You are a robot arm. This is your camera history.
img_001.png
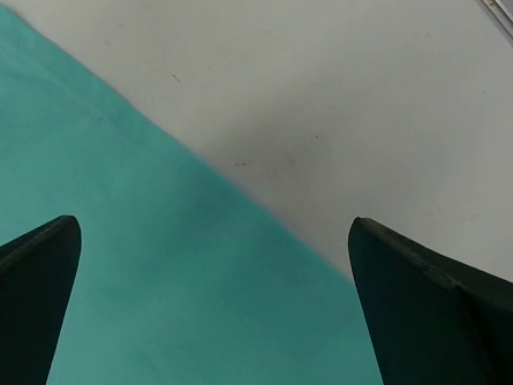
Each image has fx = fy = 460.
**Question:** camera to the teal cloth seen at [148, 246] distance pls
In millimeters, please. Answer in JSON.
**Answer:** {"value_mm": 247}

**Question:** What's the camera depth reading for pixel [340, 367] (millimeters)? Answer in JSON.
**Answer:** {"value_mm": 258}

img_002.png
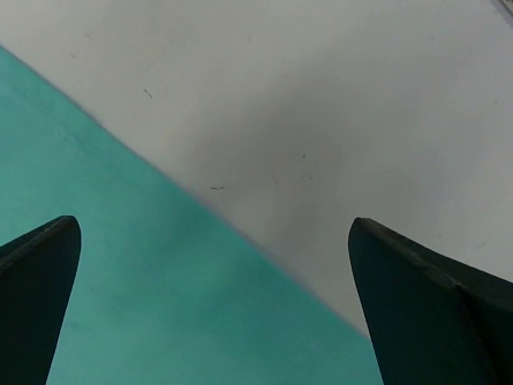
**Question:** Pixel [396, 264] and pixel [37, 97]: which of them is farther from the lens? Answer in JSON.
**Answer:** {"value": "pixel [37, 97]"}

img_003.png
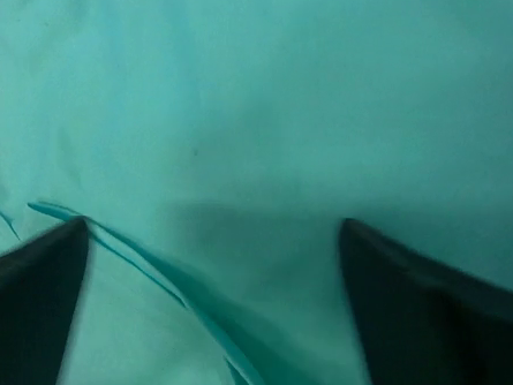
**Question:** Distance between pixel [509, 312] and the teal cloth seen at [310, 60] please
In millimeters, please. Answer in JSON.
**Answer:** {"value_mm": 107}

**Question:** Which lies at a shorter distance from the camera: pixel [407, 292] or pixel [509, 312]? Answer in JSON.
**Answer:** {"value": "pixel [509, 312]"}

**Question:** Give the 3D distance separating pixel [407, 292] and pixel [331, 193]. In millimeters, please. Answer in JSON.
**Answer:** {"value_mm": 64}

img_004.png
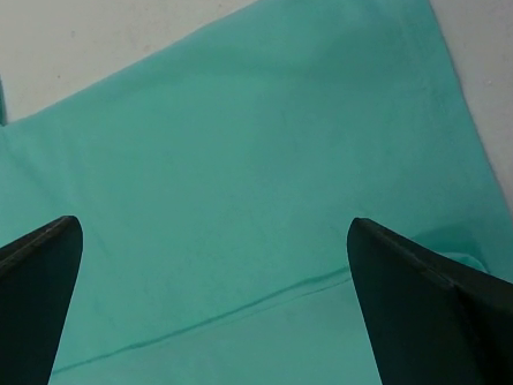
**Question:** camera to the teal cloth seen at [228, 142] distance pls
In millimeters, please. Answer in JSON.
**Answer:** {"value_mm": 303}

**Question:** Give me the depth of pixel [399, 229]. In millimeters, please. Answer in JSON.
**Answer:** {"value_mm": 259}

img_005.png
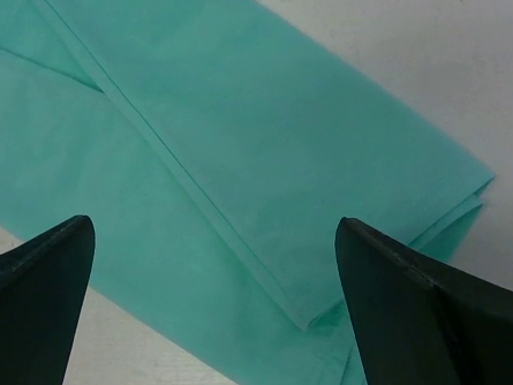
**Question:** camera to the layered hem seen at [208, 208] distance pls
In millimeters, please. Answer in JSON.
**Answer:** {"value_mm": 284}

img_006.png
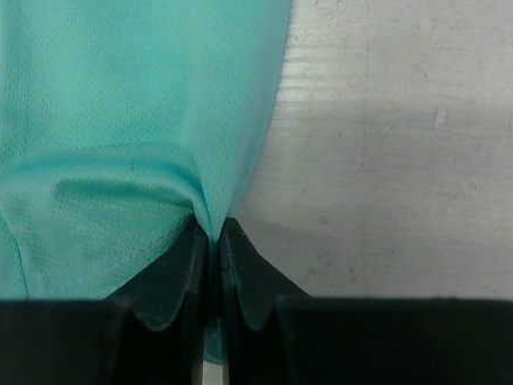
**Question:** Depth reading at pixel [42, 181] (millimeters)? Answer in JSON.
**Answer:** {"value_mm": 140}

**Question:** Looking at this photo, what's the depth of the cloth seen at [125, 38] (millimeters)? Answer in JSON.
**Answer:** {"value_mm": 139}

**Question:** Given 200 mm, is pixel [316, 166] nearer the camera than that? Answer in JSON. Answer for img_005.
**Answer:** {"value": false}

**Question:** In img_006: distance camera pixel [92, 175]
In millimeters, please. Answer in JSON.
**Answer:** {"value_mm": 140}

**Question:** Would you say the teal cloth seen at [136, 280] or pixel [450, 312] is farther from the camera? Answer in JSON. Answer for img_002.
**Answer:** {"value": "teal cloth seen at [136, 280]"}

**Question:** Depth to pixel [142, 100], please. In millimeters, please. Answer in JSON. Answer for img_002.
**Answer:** {"value_mm": 230}

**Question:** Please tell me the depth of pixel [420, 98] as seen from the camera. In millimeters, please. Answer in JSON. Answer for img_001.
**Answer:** {"value_mm": 275}

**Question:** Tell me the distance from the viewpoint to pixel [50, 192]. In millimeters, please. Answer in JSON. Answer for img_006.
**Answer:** {"value_mm": 140}

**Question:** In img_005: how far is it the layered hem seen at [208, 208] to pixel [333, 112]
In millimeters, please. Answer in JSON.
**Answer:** {"value_mm": 96}

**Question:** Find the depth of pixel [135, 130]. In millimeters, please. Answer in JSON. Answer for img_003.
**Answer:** {"value_mm": 188}

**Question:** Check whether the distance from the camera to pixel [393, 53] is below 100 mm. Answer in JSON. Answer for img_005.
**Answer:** {"value": false}

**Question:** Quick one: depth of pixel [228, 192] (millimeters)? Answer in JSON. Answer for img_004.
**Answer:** {"value_mm": 304}

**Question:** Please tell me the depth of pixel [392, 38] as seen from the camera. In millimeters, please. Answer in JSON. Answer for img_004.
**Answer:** {"value_mm": 256}

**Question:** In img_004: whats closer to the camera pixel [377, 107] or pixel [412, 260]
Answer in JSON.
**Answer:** {"value": "pixel [412, 260]"}

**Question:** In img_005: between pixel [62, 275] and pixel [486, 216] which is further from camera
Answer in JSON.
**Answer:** {"value": "pixel [486, 216]"}

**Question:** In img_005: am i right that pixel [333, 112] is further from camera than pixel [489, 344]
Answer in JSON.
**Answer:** {"value": true}

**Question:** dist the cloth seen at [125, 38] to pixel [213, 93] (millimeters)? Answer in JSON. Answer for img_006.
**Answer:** {"value_mm": 35}

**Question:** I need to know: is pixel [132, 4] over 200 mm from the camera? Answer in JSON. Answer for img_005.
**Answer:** {"value": true}

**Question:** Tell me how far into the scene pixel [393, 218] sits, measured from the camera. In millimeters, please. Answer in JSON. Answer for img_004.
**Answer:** {"value_mm": 259}

